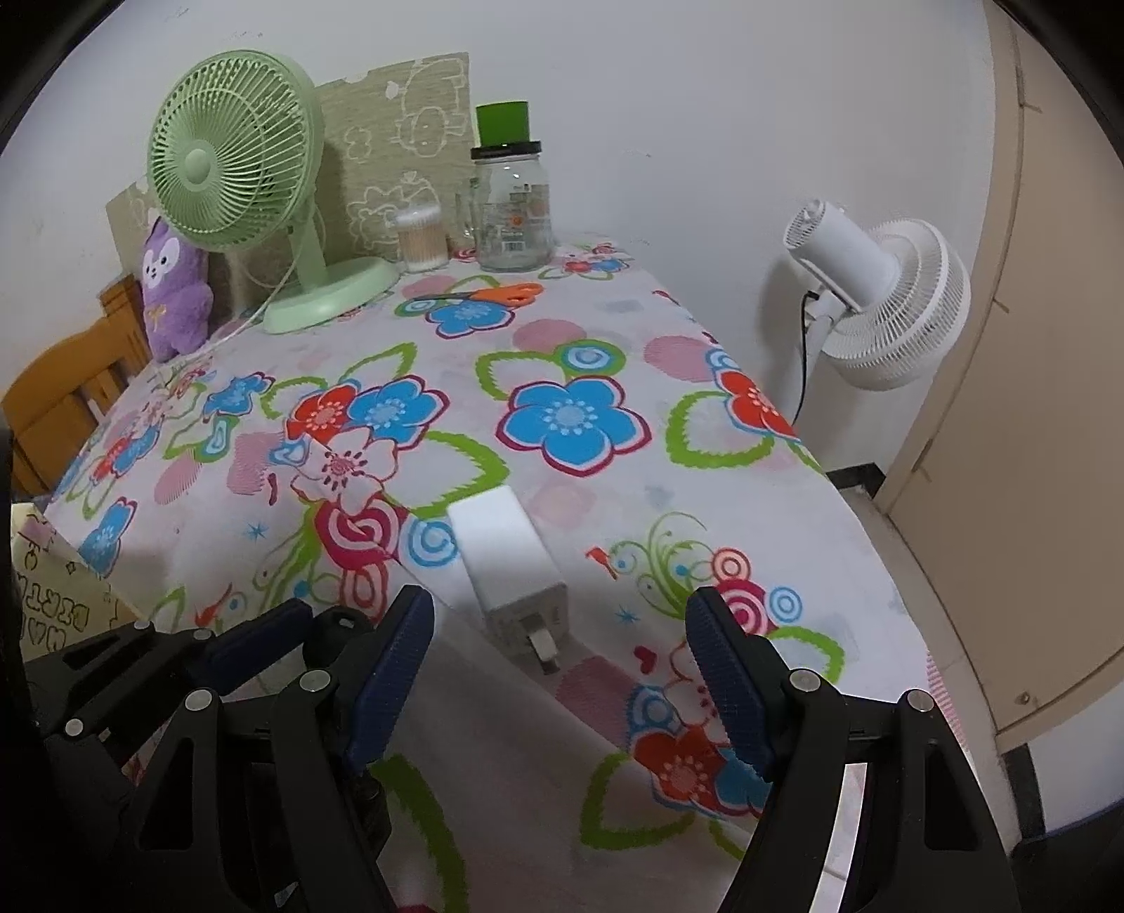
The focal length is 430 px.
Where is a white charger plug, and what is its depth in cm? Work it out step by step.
Position in the image: (510, 569)
Edges: (477, 597), (556, 567)
Span in the image = sqrt((556 - 477)**2 + (597 - 567)**2) = 85 px
Physical span ~ 2.4 cm
Distance = focal length * physical span / span in the image = 430 * 2.4 / 85 = 12.1 cm
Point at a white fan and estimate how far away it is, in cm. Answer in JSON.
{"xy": [879, 296], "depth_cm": 41.7}
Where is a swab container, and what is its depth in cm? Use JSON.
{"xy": [422, 239], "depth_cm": 42.1}
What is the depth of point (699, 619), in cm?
9.7
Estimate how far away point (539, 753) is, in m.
0.119
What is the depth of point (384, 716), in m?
0.075
